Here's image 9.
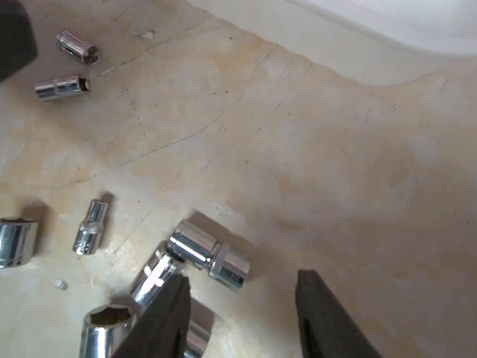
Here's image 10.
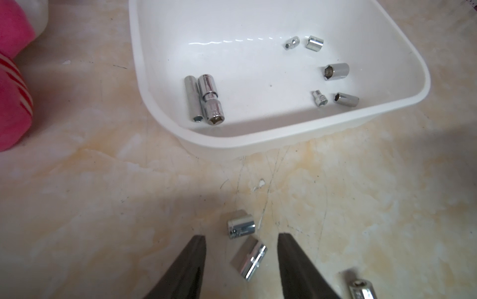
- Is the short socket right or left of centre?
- right
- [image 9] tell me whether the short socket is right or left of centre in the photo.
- left
